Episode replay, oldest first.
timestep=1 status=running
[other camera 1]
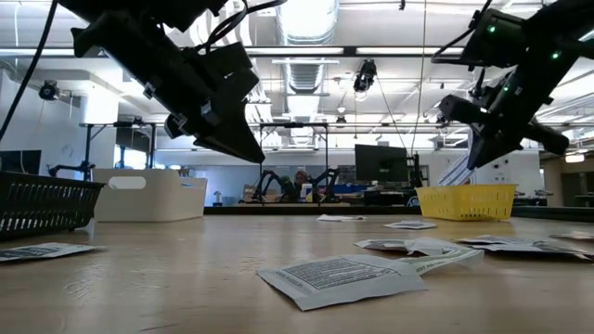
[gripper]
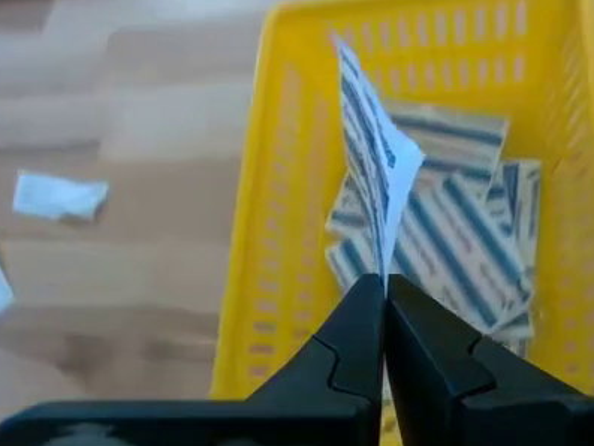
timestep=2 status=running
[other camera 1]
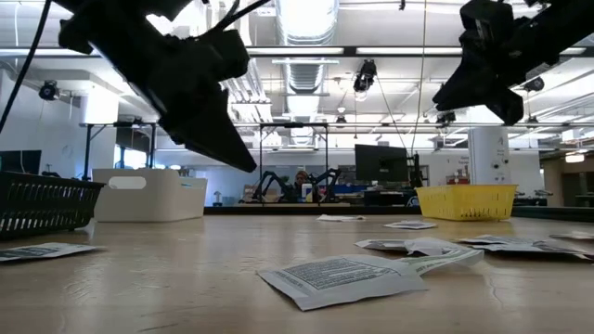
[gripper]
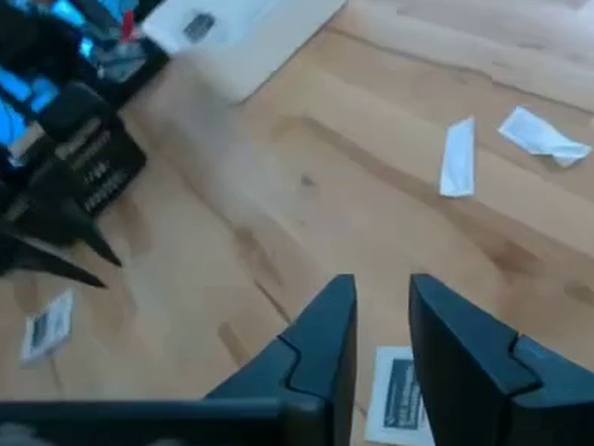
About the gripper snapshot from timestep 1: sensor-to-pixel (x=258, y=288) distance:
6.3 in
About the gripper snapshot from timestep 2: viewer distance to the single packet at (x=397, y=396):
10.3 in
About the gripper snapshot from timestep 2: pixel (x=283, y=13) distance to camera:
18.6 in
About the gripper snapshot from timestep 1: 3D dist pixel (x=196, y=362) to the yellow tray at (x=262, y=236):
3.1 in
